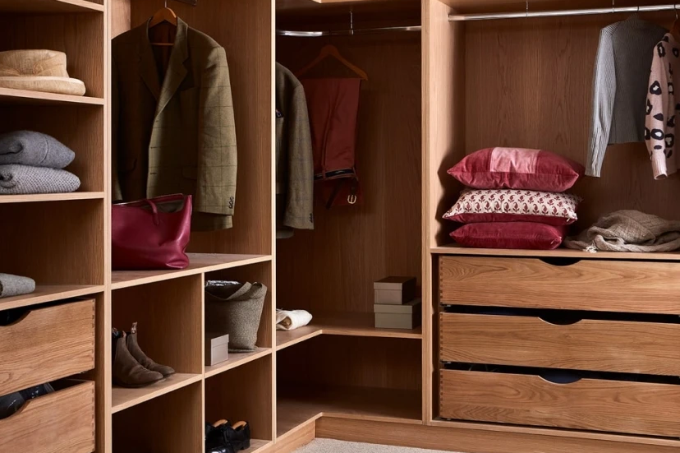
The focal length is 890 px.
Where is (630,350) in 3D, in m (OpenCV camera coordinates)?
(1.05, 0.45, 3.20)

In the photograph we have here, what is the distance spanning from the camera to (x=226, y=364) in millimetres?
2993

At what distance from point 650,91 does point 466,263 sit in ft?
3.04

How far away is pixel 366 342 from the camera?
4.11 meters

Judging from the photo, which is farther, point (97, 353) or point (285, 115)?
point (285, 115)

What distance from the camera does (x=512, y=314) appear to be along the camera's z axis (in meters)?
3.44

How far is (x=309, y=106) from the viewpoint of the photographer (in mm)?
3855

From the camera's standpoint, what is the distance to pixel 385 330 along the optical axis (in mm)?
3625

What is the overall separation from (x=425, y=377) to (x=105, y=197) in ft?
5.31

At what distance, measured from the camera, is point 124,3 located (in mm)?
3365

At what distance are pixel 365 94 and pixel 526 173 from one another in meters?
0.97

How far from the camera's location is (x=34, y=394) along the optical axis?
7.45 feet

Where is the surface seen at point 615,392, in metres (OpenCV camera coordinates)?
(1.00, 0.60, 3.23)

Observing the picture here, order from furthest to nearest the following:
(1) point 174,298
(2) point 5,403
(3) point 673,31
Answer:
1. (3) point 673,31
2. (1) point 174,298
3. (2) point 5,403

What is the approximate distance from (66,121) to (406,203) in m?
1.92

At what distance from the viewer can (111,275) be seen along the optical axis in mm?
2486

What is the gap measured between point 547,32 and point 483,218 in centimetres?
90

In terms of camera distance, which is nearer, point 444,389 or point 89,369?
point 89,369

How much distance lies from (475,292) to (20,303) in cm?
181

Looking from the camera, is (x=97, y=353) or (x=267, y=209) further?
(x=267, y=209)

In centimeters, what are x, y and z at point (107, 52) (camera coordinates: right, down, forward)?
(-62, -46, 236)

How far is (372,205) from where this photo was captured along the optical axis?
4.06 metres

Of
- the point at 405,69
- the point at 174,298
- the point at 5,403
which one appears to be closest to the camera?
the point at 5,403
